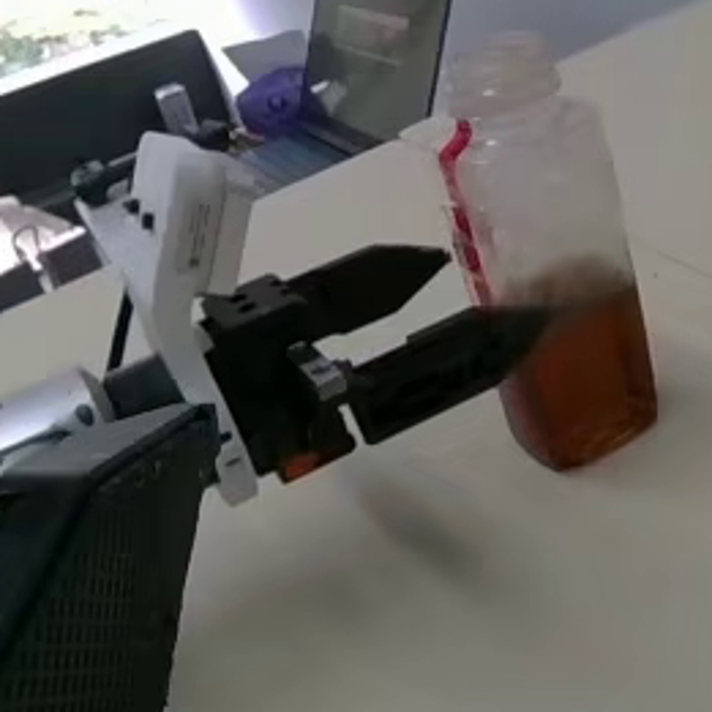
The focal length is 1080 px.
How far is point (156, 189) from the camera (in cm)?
32.3
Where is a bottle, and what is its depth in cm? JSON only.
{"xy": [533, 200], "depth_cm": 36.8}
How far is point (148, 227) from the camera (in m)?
0.33
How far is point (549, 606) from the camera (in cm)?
35.5
